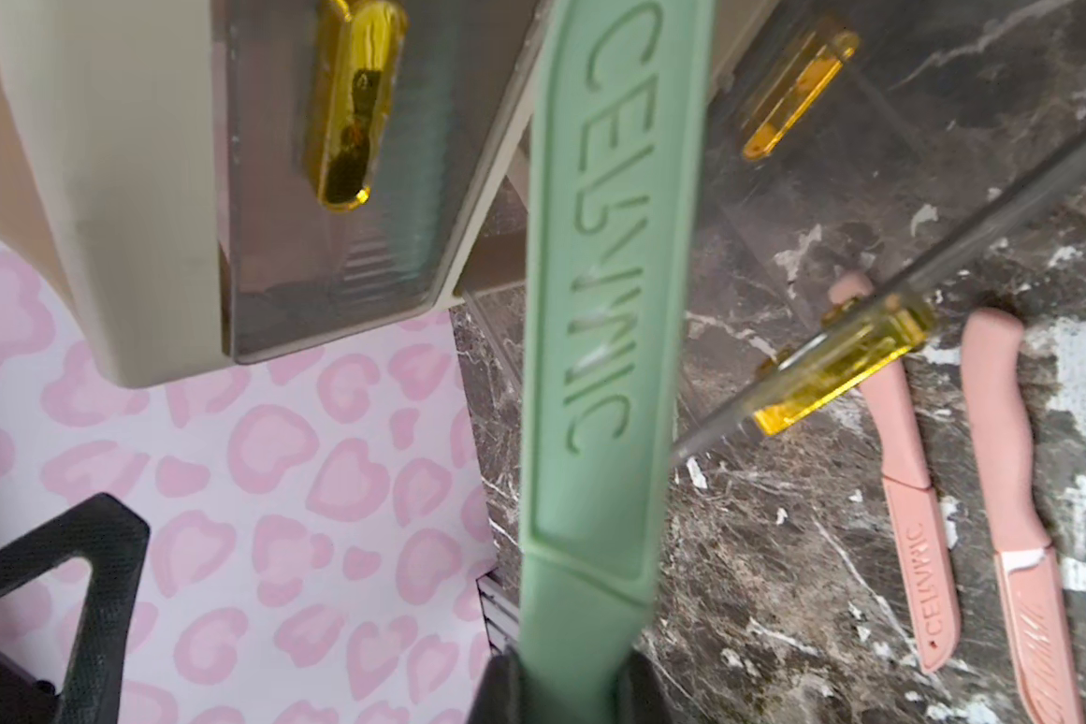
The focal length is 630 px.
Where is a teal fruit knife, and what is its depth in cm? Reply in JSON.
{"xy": [623, 61], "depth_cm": 6.2}
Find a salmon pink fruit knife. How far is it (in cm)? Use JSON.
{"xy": [991, 334], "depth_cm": 22.4}
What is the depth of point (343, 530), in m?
0.585
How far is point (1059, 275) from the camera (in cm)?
21.1
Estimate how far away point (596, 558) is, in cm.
7.7
